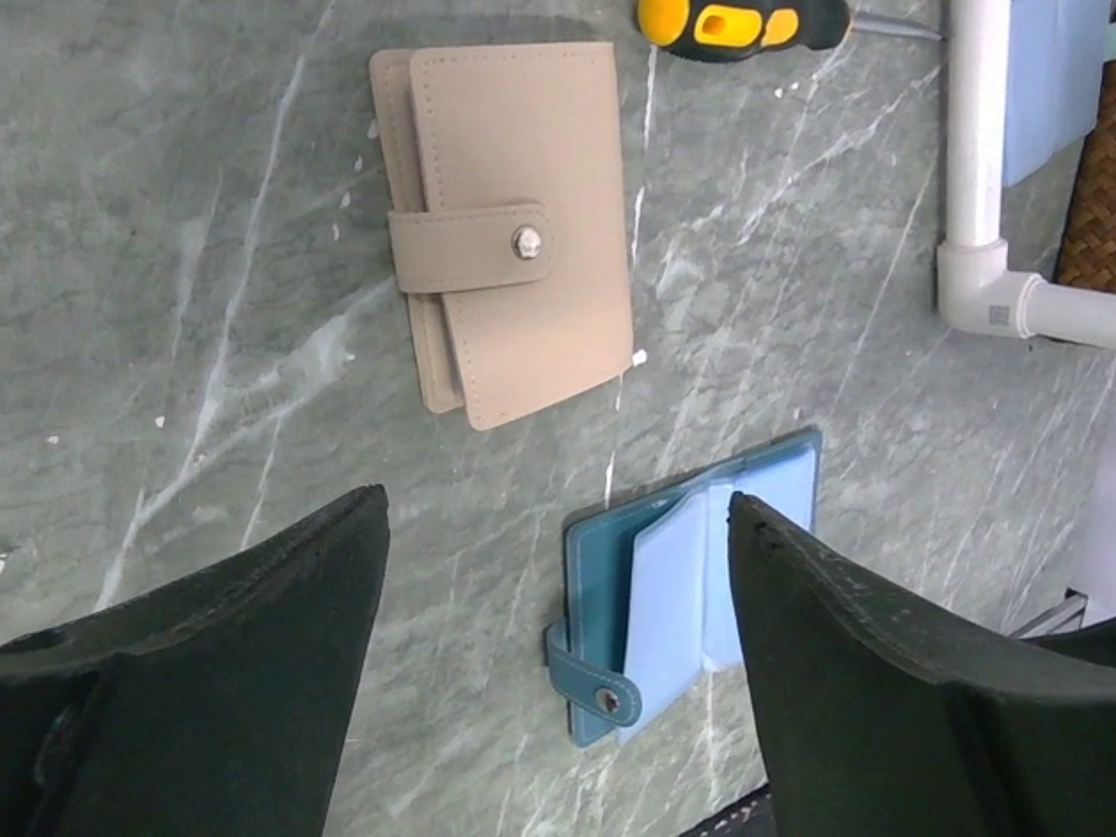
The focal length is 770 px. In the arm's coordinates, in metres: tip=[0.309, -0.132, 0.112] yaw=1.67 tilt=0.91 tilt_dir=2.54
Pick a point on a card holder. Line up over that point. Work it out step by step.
Card holder: at (497, 117)
Going straight down, the gripper lands at: (348, 408)
Gap right in the image ≈ 0.038 m
Gap up in the image ≈ 0.082 m
Image right, in the arm's axes = (cos(yaw), sin(yaw)) = (cos(1.67), sin(1.67)) = (-0.099, 0.995)
Image up, in the arm's axes = (-sin(yaw), cos(yaw)) = (-0.995, -0.099)
Move = gap right * image right + gap up * image up = 0.038 * (-0.099, 0.995) + 0.082 * (-0.995, -0.099) = (-0.085, 0.030) m
Goal = tip + move = (0.309, -0.132) + (-0.085, 0.030) = (0.224, -0.102) m
Distance to move = sqrt((-0.085)^2 + 0.030^2) = 0.090 m
Already lined up (within 0.02 m)? 0.090 >= 0.02, so no
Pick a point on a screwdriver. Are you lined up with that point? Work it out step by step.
Screwdriver: at (712, 22)
Going straight down, the gripper lands at: (348, 408)
Gap right in the image ≈ 0.112 m
Gap up in the image ≈ 0.116 m
Image right, in the arm's axes = (cos(yaw), sin(yaw)) = (cos(1.67), sin(1.67)) = (-0.099, 0.995)
Image up, in the arm's axes = (-sin(yaw), cos(yaw)) = (-0.995, -0.099)
Move = gap right * image right + gap up * image up = 0.112 * (-0.099, 0.995) + 0.116 * (-0.995, -0.099) = (-0.127, 0.100) m
Goal = tip + move = (0.309, -0.132) + (-0.127, 0.100) = (0.182, -0.032) m
Distance to move = sqrt((-0.127)^2 + 0.100^2) = 0.162 m
Lined up (within 0.02 m)? 0.162 >= 0.02, so no
